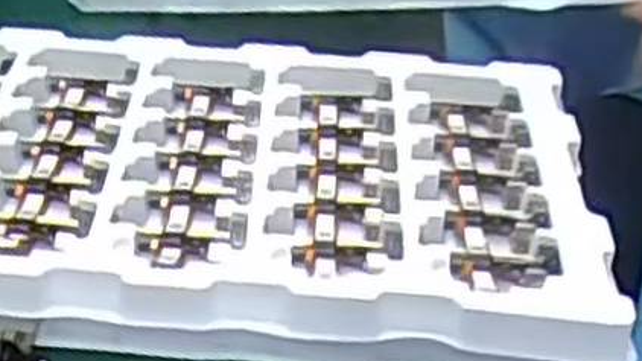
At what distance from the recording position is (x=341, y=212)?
22.88 inches

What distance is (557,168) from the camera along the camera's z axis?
0.612 metres

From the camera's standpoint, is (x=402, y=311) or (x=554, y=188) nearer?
(x=402, y=311)

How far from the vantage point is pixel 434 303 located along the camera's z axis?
513 mm

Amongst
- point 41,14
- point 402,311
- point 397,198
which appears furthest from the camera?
point 41,14

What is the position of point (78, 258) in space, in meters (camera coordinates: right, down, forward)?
(-0.115, 0.037, 0.523)

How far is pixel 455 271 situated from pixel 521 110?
0.142m

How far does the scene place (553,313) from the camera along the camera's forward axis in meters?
0.515

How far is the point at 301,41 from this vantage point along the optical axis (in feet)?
2.353

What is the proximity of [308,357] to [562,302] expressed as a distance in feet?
0.391

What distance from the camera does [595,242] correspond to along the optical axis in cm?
55.8

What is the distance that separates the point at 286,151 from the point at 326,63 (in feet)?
0.309

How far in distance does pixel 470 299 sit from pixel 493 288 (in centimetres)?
1.8

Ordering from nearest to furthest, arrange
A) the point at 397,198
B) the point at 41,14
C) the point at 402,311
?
1. the point at 402,311
2. the point at 397,198
3. the point at 41,14

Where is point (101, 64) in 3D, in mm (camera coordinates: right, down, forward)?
(-135, -71, 681)

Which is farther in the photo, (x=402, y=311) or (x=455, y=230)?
(x=455, y=230)

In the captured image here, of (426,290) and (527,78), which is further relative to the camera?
(527,78)

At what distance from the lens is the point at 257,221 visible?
0.553 metres

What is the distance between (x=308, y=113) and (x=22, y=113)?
166 mm

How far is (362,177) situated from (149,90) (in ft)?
0.467

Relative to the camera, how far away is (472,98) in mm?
669

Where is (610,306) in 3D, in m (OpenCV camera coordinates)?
(0.132, 0.058, 0.521)

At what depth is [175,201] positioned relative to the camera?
58.3 cm
